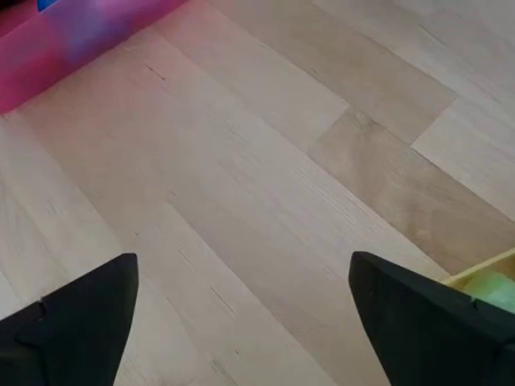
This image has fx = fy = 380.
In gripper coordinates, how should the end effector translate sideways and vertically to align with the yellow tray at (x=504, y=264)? 15.3 cm right, 4.8 cm down
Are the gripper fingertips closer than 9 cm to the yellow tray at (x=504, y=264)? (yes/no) no
